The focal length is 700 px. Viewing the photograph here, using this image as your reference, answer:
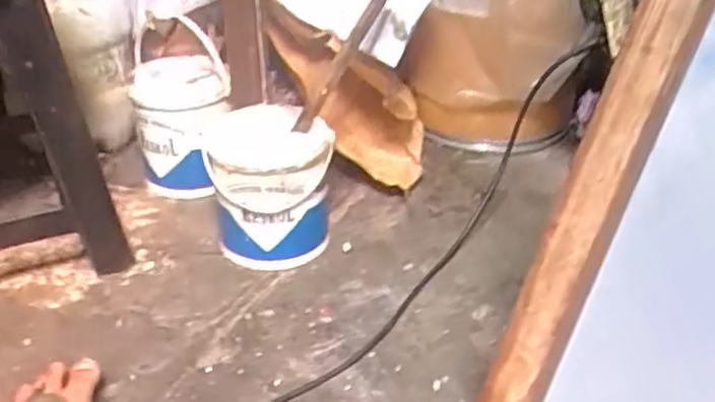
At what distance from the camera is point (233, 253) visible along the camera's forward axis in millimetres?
997

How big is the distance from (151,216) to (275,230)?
0.248 meters

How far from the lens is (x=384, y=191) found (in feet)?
3.660

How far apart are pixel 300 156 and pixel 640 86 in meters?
0.604

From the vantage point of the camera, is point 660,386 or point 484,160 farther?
point 484,160

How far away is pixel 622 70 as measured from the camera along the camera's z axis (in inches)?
18.13

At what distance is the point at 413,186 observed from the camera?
3.603 ft

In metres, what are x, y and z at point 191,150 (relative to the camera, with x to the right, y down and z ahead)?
(-0.253, -0.077, 1.059)

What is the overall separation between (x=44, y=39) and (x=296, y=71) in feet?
1.173

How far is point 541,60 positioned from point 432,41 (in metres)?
0.176

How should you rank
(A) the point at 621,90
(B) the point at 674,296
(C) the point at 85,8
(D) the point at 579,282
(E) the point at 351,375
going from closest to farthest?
(A) the point at 621,90, (D) the point at 579,282, (B) the point at 674,296, (E) the point at 351,375, (C) the point at 85,8

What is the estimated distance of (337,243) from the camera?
3.334 feet

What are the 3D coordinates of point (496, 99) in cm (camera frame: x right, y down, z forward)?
(22.1, -16.1, 110.7)

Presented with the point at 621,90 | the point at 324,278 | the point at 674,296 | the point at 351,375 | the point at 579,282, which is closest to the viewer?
the point at 621,90

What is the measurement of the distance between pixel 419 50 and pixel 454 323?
402mm

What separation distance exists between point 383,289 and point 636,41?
0.560 meters

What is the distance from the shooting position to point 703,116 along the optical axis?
1.606ft

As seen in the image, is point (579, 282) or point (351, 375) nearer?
point (579, 282)

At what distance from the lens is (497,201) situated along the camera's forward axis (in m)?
1.070

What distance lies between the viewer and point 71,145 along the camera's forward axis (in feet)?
3.107

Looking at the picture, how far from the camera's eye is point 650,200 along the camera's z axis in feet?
1.697

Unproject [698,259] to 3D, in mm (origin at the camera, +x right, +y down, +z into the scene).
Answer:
(269, 46, 549)
